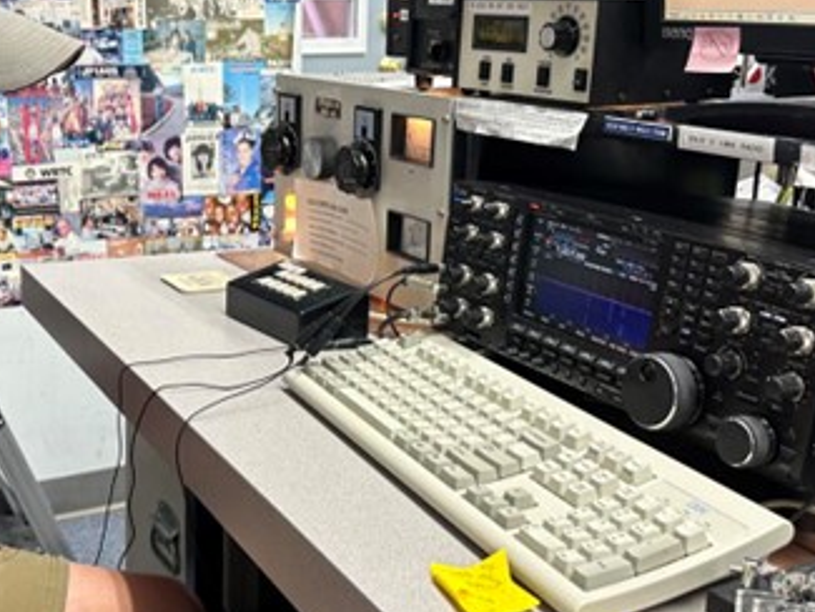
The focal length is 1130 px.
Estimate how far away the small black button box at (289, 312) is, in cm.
139.7
